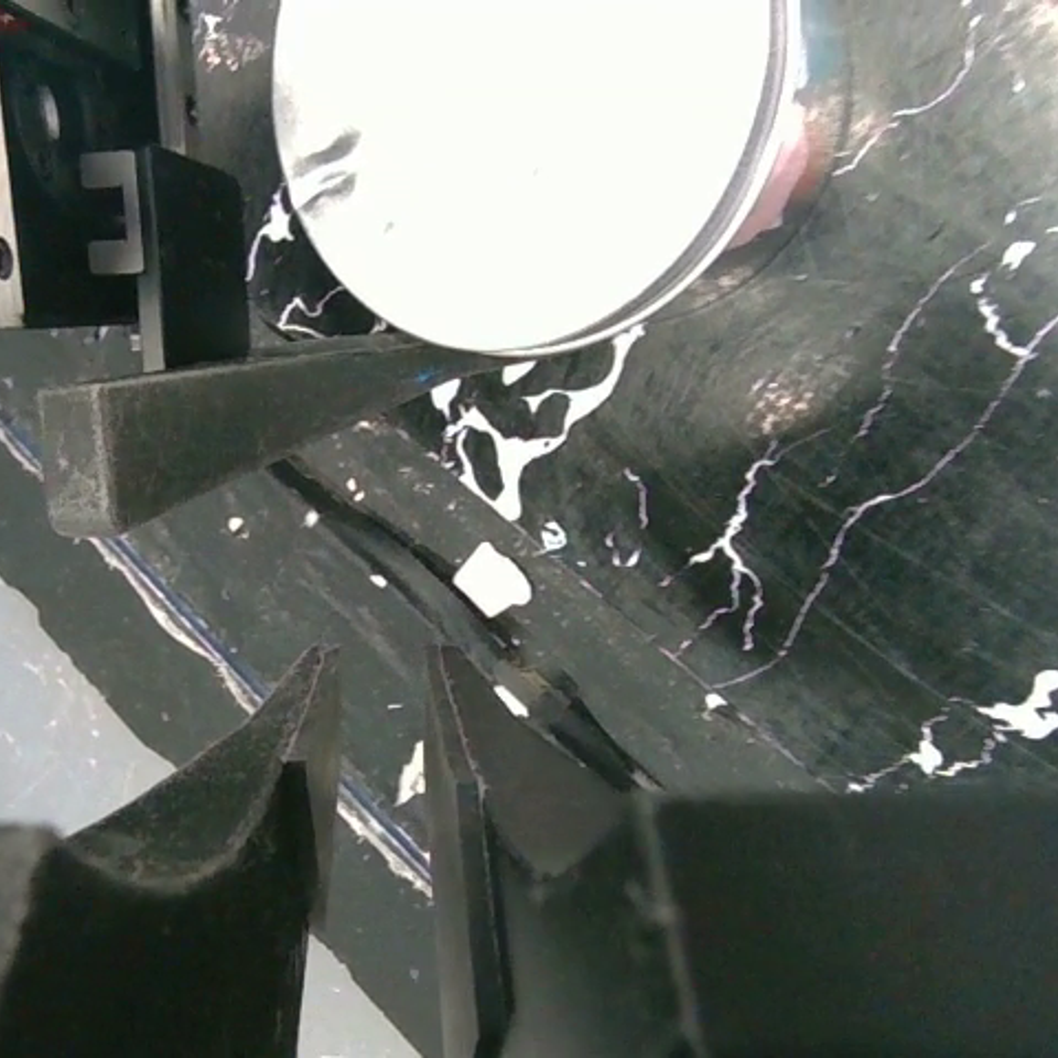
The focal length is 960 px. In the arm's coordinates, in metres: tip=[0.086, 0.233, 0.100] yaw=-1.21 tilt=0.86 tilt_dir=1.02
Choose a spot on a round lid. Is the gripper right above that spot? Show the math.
Round lid: pixel (519, 142)
Where the gripper would land: (604, 547)
Error right in the image: about 0.011 m, after correcting for the viewing angle (in raw pixels, the point is left of the landing spot)
Error up in the image: about 0.078 m
Image right, in the arm's axes = (cos(yaw), sin(yaw)) = (cos(-1.21), sin(-1.21)) = (0.353, -0.936)
Image up, in the arm's axes = (-sin(yaw), cos(yaw)) = (0.936, 0.353)
Move = error right * image right + error up * image up = 0.011 * (0.353, -0.936) + 0.078 * (0.936, 0.353) = (0.077, 0.017) m
Target = tip + move = (0.086, 0.233) + (0.077, 0.017) = (0.163, 0.250) m
Distance to move = sqrt(0.077^2 + 0.017^2) = 0.079 m
Lined up (within 0.02 m)? 0.079 >= 0.02, so no
